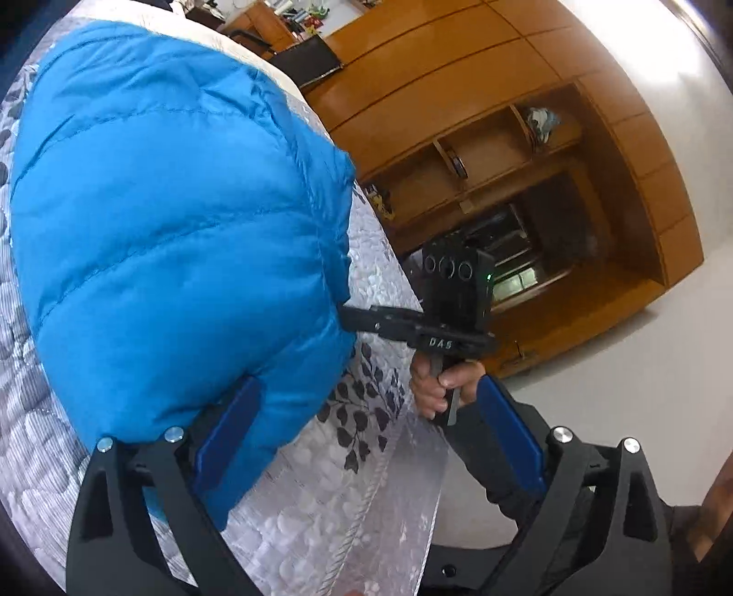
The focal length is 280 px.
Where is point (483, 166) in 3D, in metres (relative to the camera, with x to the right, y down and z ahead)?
(0.670, -0.787, 1.408)

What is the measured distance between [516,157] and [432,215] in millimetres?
662

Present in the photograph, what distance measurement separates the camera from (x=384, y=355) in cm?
36.5

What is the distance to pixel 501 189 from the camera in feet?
5.10

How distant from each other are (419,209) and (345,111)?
0.74 meters

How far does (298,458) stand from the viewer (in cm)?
18.4

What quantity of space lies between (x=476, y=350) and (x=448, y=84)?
60.94 inches

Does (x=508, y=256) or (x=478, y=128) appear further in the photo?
(x=508, y=256)

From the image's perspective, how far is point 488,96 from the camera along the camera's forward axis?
43.20 inches

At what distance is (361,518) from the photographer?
7.87 inches

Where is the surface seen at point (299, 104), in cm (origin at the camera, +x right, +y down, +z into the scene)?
(-14.7, -42.0, 48.0)

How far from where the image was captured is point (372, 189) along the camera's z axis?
59.75 inches

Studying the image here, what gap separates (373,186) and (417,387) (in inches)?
56.82

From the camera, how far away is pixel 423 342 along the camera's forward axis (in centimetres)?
22.8

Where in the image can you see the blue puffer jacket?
(174, 229)

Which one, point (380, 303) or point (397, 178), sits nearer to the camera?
point (380, 303)

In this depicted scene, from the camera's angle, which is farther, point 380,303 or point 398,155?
point 398,155

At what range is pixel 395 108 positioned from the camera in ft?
4.15
